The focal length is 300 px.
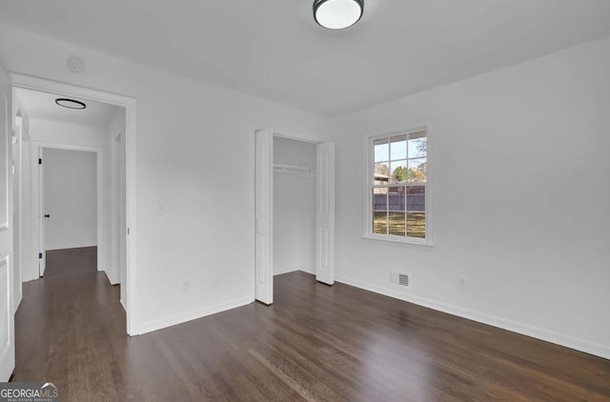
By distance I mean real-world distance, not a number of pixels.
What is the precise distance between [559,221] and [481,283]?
3.17 ft

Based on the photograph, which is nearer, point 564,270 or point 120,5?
point 120,5

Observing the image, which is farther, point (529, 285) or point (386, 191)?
point (386, 191)

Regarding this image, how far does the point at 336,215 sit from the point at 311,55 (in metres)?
2.63

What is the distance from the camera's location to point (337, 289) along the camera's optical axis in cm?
443

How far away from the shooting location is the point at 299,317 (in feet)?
11.0

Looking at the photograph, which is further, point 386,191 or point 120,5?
point 386,191

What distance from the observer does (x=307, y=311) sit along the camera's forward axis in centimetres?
354

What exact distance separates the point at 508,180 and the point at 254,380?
3.05 meters

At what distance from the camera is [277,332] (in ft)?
9.77

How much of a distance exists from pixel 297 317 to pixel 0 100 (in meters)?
3.13

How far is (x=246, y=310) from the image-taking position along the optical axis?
359 centimetres

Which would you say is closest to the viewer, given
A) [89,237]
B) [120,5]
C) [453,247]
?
[120,5]

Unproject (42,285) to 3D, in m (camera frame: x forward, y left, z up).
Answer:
(4.52, 4.02, -1.29)

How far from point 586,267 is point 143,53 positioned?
4.48 metres

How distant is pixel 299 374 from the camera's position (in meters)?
2.27

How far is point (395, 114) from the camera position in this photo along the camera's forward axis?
4.01 m

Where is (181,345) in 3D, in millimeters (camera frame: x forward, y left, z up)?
(2723, 1138, -1332)

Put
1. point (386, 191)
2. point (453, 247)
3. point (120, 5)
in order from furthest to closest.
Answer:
point (386, 191) → point (453, 247) → point (120, 5)

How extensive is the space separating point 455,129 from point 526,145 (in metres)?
0.73

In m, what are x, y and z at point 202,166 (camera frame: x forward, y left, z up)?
(3.40, 1.18, 0.40)

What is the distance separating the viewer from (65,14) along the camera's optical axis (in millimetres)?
2156

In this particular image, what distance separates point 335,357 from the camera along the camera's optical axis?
2.52m
